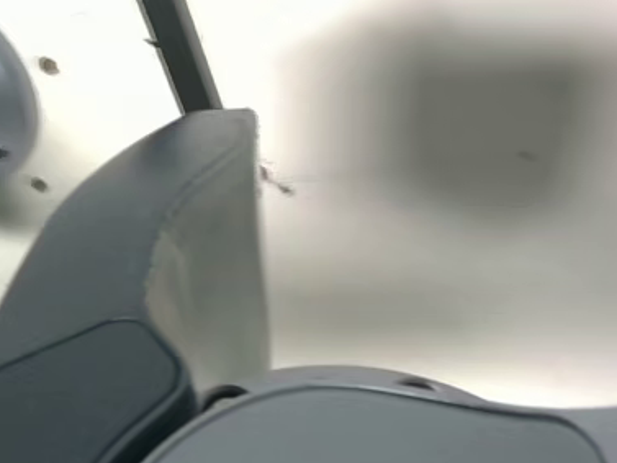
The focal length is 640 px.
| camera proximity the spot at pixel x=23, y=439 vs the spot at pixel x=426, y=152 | The spot at pixel x=23, y=439 |
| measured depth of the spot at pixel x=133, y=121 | 27.7 cm |
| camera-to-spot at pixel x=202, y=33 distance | 24.6 cm |
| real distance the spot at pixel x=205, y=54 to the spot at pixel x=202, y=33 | 0.9 cm |
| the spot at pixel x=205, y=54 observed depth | 25.2 cm |
